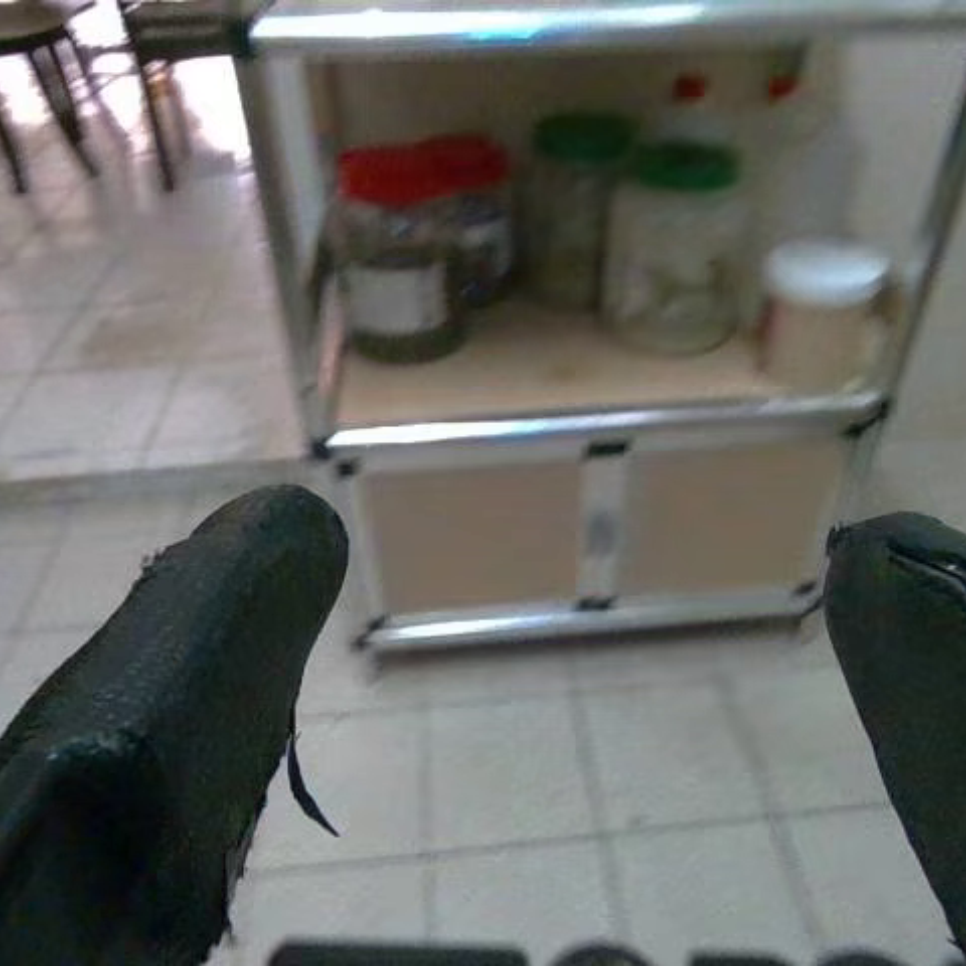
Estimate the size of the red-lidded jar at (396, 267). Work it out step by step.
Real span ≈ 21.7 cm
Edges: (382, 145), (407, 361)
Span in the image = √((407 − 382)² + (361 − 145)²) = 217 px
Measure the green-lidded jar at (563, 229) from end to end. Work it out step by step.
Real span ≈ 21.0 cm
Edges: (548, 303), (588, 114)
Span in the image = √((588 − 548)² + (303 − 114)²) = 193 px
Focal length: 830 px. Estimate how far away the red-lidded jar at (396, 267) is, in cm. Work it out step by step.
Depth = focal length × real span ÷ span in the image = 830 × 21.7 ÷ 217 = 83.0 cm
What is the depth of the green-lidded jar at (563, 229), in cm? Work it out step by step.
Depth = focal length × real span ÷ span in the image = 830 × 21.0 ÷ 193 = 90.3 cm
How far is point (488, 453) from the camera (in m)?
0.818
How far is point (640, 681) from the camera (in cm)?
100.1
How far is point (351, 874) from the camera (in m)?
0.835
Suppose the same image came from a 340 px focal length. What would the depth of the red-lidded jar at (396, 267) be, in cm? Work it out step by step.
Depth = focal length × real span ÷ span in the image = 340 × 21.7 ÷ 217 = 34.0 cm
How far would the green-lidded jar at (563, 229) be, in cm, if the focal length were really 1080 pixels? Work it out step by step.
Depth = focal length × real span ÷ span in the image = 1080 × 21.0 ÷ 193 = 117.5 cm
